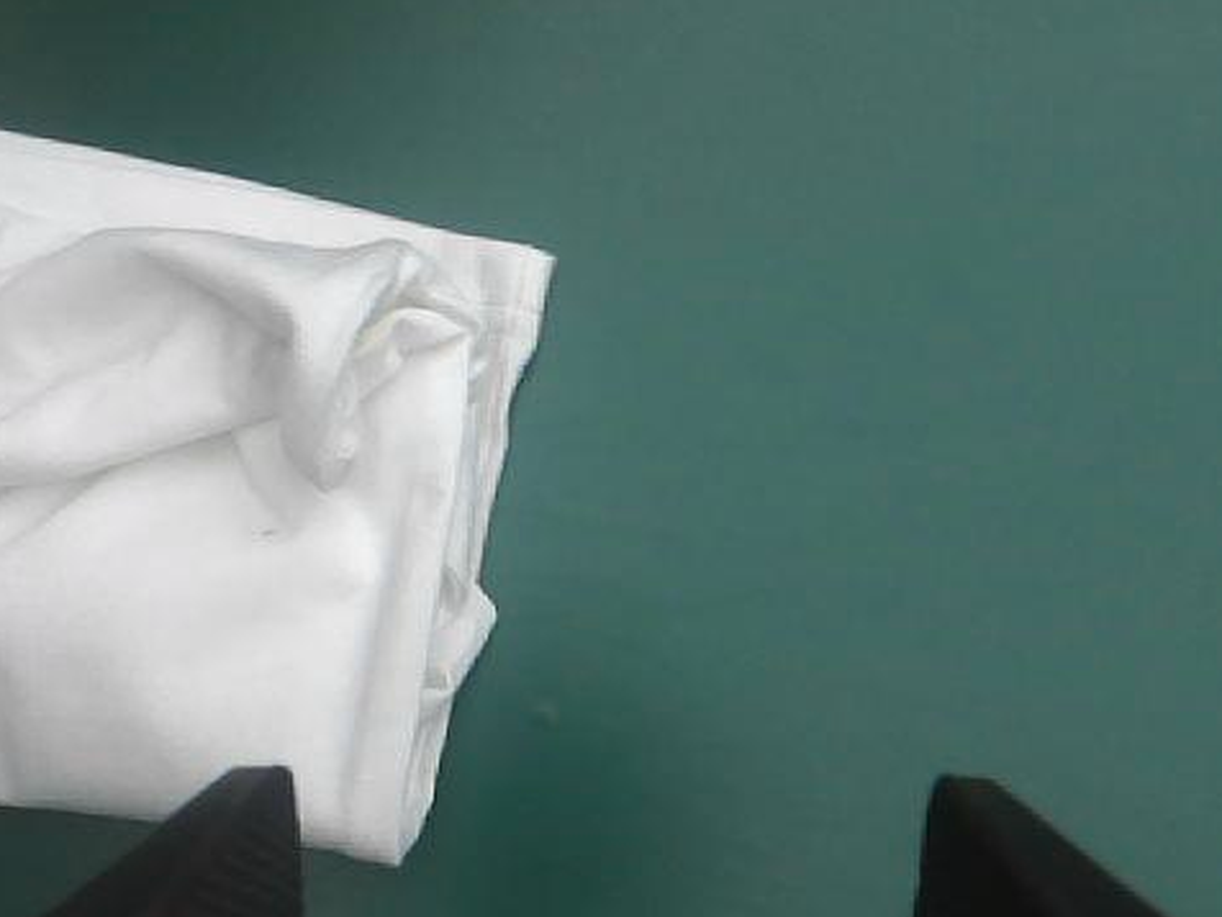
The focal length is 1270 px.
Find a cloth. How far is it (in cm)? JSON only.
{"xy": [142, 435], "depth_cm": 27.1}
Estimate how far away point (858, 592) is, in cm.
30.1
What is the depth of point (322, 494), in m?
0.275
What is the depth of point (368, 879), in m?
0.286
